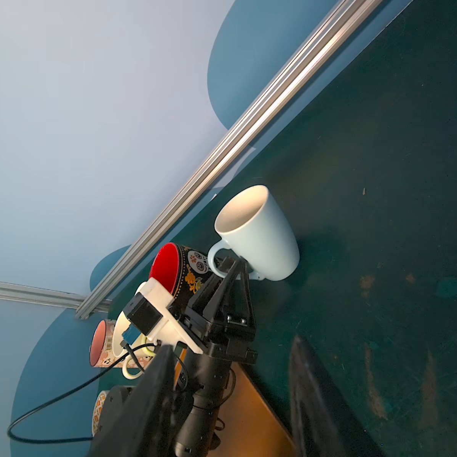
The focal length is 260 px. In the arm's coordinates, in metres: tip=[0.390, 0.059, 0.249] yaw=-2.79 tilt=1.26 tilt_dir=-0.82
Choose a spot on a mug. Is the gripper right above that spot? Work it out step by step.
Mug: at (259, 237)
Going straight down, the gripper lands at: (429, 376)
Gap right in the picture: about -0.086 m
Gap up in the picture: about 0.128 m
Picture right, in the arm's axes = (cos(yaw), sin(yaw)) = (cos(-2.79), sin(-2.79)) = (-0.939, -0.344)
Picture up, in the arm's axes = (-sin(yaw), cos(yaw)) = (0.344, -0.939)
Move = gap right * picture right + gap up * picture up = -0.086 * (-0.939, -0.344) + 0.128 * (0.344, -0.939) = (0.125, -0.091) m
Goal = tip + move = (0.390, 0.059) + (0.125, -0.091) = (0.515, -0.032) m
Length of the move = sqrt(0.125^2 + (-0.091)^2) = 0.155 m
Lined up (within 0.02 m)? 0.155 >= 0.02, so no
